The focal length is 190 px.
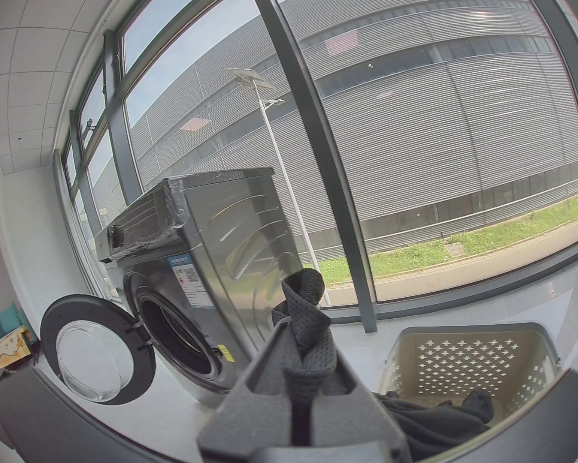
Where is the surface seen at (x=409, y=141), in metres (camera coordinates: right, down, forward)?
(0.462, -0.337, 0.618)

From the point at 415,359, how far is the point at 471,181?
2.273 ft

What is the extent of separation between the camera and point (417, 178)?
66.0 centimetres

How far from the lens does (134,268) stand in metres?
0.422

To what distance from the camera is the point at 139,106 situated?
107.0cm

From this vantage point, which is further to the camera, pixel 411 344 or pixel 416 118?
pixel 416 118

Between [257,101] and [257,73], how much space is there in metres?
0.140

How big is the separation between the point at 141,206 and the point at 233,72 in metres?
0.837

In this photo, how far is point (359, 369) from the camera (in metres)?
0.673

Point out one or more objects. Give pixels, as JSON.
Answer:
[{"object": "fabric", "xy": [305, 304]}]

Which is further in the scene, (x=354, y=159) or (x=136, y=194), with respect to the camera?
(x=136, y=194)

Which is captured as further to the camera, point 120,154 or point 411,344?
point 120,154

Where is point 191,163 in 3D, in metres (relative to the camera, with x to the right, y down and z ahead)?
(-0.581, -0.396, 1.043)

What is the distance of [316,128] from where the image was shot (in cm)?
63.8

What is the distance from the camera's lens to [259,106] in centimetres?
77.9

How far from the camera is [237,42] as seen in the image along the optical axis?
0.689 meters

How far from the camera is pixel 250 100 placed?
0.780m

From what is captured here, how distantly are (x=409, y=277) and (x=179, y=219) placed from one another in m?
0.950
